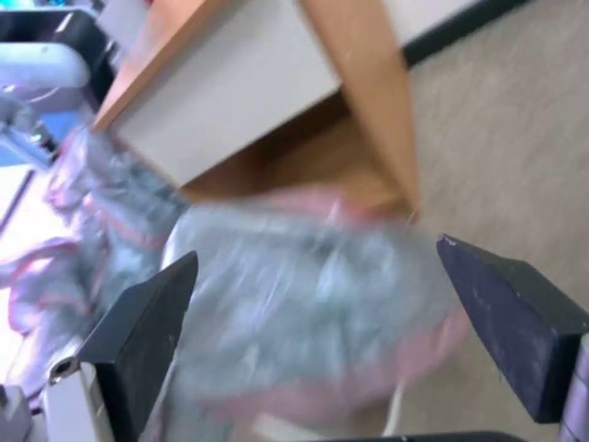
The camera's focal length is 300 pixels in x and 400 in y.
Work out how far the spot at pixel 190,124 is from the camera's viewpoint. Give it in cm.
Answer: The spot at pixel 190,124 sits about 47.2 centimeters away.
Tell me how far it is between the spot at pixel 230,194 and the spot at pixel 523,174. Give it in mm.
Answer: It's about 582 millimeters.
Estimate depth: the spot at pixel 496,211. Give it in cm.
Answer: 49.8 centimeters or so.
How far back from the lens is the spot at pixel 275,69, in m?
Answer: Close to 0.390 meters.
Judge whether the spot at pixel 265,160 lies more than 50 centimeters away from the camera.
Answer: Yes
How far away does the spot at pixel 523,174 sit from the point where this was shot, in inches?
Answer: Close to 19.4 inches.
